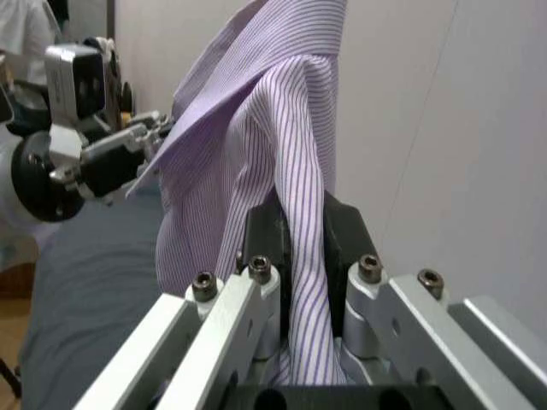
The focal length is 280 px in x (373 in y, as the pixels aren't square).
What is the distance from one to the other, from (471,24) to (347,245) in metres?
0.558

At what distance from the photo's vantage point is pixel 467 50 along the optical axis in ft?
1.587

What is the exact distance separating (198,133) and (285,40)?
2.48 inches

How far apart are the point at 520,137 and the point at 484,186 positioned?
72 millimetres

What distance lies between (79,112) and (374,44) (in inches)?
23.87

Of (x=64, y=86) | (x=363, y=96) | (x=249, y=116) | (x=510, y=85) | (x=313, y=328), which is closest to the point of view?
(x=313, y=328)

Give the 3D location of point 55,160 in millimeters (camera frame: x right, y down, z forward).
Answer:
(-194, -32, 248)

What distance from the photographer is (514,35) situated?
432mm

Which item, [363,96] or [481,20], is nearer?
[481,20]

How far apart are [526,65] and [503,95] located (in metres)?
0.038

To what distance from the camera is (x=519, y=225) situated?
0.423 m

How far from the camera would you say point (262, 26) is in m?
0.144

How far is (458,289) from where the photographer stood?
1.612 ft

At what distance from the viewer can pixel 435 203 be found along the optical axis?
0.529 m

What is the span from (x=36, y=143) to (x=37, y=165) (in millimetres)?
18

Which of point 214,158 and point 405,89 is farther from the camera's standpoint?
point 405,89

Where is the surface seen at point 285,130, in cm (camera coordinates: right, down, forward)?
(0.6, -2.5, 11.9)

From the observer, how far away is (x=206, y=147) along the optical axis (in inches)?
6.48

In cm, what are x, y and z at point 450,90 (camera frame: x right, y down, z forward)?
(33.0, -16.0, 50.7)

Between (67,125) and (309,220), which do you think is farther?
(67,125)

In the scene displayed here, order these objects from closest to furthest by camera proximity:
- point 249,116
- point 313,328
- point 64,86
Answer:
point 313,328, point 249,116, point 64,86

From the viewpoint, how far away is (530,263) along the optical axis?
0.412 meters

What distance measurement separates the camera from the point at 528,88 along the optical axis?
0.418 m
